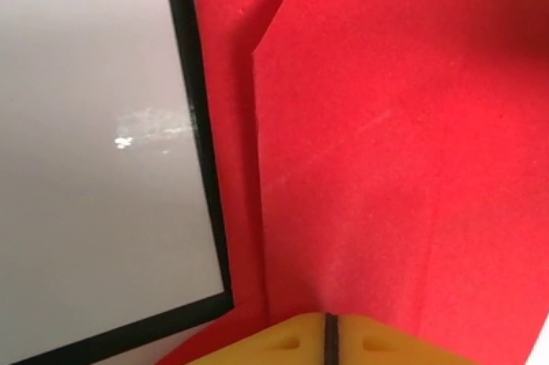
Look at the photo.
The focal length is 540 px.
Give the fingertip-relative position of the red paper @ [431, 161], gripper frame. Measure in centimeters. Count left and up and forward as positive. -1.9, 2.3, 2.4
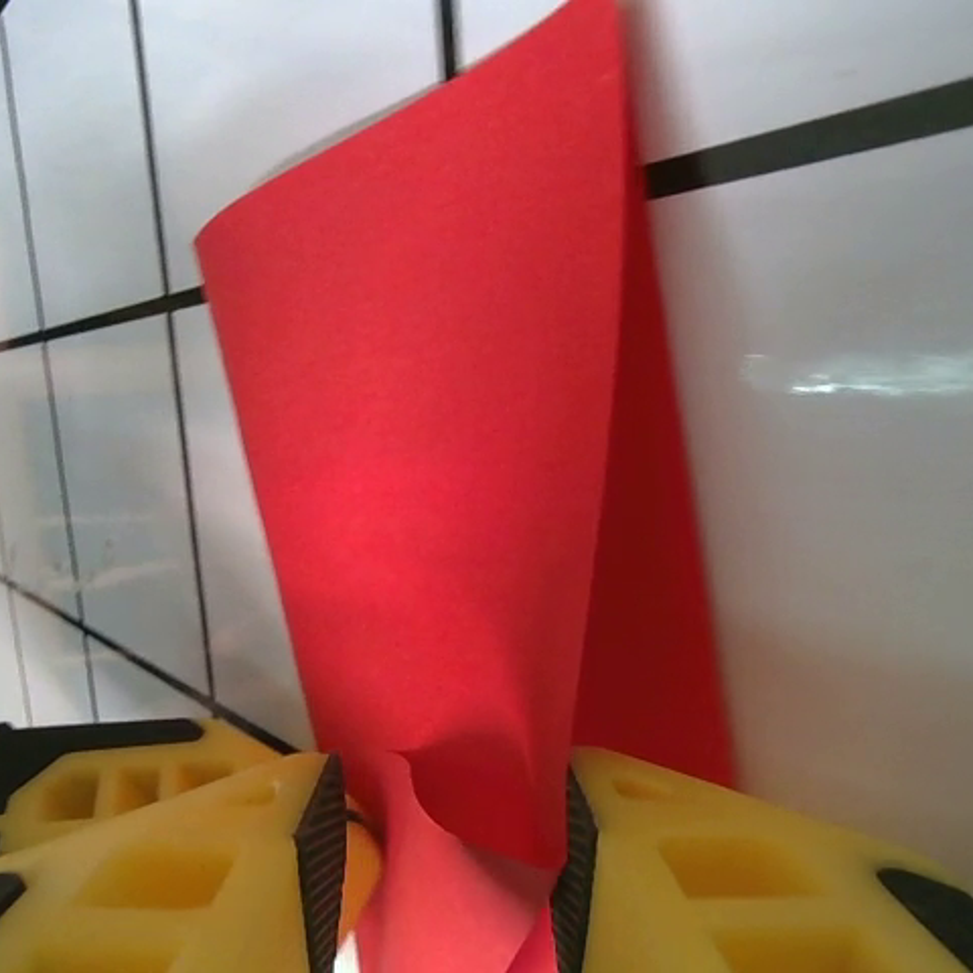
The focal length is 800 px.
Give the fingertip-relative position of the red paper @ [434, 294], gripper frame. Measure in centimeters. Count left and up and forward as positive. 0.1, 4.7, 4.8
